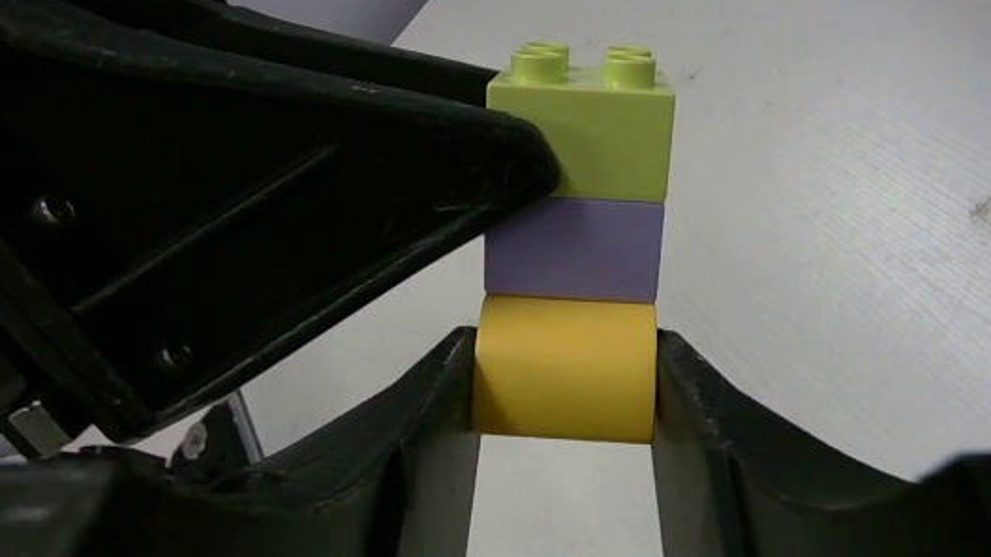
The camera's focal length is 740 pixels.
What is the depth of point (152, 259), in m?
0.122
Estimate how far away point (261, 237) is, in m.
0.124
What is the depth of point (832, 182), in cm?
39.1
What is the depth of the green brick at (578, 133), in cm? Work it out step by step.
Physical size ≈ 2.3 cm
Endpoints: (576, 196), (582, 69)
Size in the image = √((582 - 576)² + (196 - 69)²) = 127 px
Depth = focal length × physical size / size in the image = 740 × 2.3 / 127 = 13.4 cm
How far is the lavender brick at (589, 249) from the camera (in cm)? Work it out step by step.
Physical size ≈ 3.1 cm
Endpoints: (486, 243), (658, 253)
Size in the image = √((658 - 486)² + (253 - 243)²) = 172 px
Depth = focal length × physical size / size in the image = 740 × 3.1 / 172 = 13.3 cm
